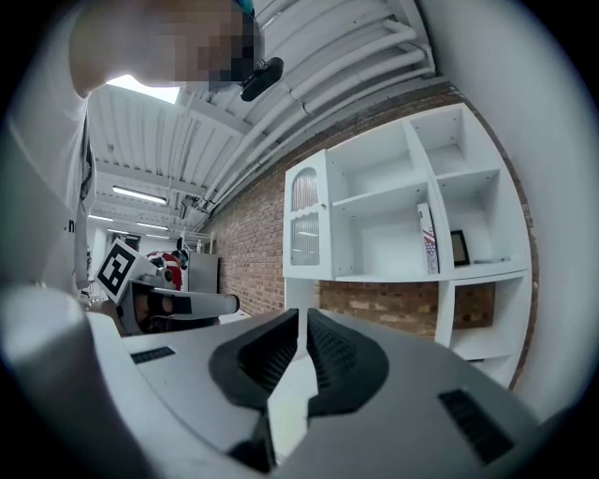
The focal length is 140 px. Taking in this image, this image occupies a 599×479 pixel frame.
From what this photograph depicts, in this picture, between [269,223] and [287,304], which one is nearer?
[287,304]

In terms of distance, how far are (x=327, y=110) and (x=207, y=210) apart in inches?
114.00

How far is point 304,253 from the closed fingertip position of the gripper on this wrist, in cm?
54.7

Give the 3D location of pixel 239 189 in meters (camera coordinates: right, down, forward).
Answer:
(-1.029, -0.809, 2.155)

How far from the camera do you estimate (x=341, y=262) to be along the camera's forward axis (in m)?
0.603

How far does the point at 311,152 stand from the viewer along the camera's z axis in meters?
1.181

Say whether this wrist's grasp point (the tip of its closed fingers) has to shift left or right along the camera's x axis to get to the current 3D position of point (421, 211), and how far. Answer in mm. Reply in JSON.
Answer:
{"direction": "right", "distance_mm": 437}

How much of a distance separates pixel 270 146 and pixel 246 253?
1.258 meters

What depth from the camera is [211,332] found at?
6.1cm

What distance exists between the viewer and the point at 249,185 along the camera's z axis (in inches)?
76.16

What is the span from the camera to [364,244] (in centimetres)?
70.5

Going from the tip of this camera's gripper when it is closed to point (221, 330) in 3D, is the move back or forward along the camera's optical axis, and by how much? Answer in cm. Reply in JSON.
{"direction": "back", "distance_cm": 4.2}

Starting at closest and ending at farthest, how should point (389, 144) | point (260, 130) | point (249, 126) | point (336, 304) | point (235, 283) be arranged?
point (389, 144)
point (336, 304)
point (260, 130)
point (249, 126)
point (235, 283)

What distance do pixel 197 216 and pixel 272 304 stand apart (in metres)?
3.553

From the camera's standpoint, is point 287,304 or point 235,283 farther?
point 235,283

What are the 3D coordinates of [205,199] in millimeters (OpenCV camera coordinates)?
(-1779, -716, 2277)

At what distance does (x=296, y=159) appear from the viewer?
1.306 meters

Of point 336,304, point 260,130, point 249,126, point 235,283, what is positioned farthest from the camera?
point 235,283

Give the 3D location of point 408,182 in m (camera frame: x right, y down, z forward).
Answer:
(0.371, -0.192, 0.402)

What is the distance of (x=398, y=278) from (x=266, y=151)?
1647mm

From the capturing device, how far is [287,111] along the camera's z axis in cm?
101.5

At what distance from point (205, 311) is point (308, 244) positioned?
54.4 cm

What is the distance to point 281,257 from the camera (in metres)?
1.232

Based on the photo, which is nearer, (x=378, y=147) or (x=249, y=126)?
(x=378, y=147)

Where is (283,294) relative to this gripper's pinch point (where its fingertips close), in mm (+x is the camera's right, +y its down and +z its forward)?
(-149, 424, 1044)

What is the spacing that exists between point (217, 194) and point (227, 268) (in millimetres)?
1252

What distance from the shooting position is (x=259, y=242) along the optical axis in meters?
1.501
